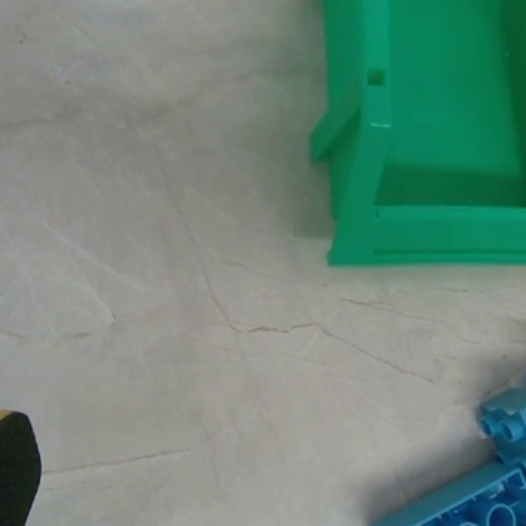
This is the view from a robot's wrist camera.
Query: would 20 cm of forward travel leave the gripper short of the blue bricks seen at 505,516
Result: no
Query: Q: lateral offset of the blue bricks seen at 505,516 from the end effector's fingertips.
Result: Should be 3.0 in to the right.
